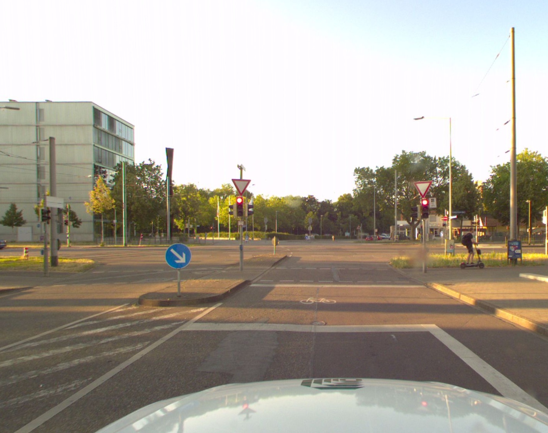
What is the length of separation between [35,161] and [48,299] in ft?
259

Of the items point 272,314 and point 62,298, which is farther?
point 62,298

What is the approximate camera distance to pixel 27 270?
1955 centimetres

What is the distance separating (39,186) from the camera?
7815 cm

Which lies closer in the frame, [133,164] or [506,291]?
[506,291]

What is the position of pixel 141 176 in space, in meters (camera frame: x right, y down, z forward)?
(-24.55, -7.39, 76.61)

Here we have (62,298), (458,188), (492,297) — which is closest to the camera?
(492,297)

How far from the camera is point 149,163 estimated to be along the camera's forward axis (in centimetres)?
7833

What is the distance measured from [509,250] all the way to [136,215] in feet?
199

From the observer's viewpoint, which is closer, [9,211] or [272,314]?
[272,314]

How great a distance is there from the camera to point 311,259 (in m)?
22.6

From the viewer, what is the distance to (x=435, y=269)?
52.1 feet

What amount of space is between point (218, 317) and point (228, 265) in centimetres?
1237

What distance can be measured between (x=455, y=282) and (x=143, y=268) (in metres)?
14.6

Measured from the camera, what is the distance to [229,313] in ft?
24.4

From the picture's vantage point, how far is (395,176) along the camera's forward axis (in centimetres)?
6398

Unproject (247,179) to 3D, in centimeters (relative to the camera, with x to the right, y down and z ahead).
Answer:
(-102, -153, 1647)

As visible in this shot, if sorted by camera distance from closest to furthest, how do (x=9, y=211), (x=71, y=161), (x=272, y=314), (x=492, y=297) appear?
(x=272, y=314) < (x=492, y=297) < (x=9, y=211) < (x=71, y=161)

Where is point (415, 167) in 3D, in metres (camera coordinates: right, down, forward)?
(26.64, -9.07, 67.28)

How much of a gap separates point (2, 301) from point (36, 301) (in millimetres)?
994

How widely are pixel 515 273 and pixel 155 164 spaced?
75.0 metres

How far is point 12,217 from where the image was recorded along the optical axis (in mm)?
72167

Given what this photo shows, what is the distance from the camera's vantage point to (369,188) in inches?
2932
